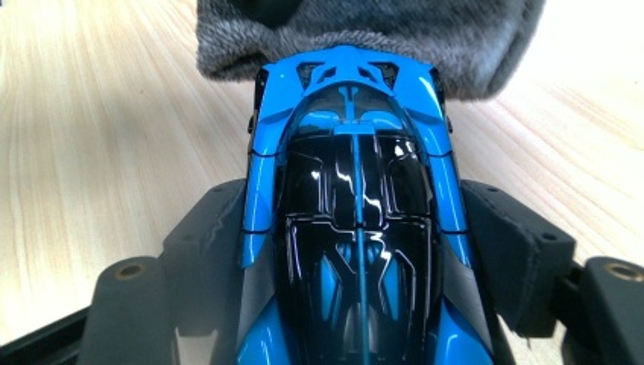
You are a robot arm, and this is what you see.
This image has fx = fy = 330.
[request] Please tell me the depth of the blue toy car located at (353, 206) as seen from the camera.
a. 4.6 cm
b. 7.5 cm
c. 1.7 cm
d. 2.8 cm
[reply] b. 7.5 cm
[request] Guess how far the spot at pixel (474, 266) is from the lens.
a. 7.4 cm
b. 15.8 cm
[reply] a. 7.4 cm
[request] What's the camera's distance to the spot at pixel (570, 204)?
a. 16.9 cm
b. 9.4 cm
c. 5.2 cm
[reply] a. 16.9 cm
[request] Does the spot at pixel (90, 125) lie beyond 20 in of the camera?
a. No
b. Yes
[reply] a. No
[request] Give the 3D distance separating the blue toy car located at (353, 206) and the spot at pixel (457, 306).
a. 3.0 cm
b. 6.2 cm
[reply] a. 3.0 cm
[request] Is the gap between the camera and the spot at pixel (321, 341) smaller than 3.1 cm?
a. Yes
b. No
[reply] b. No
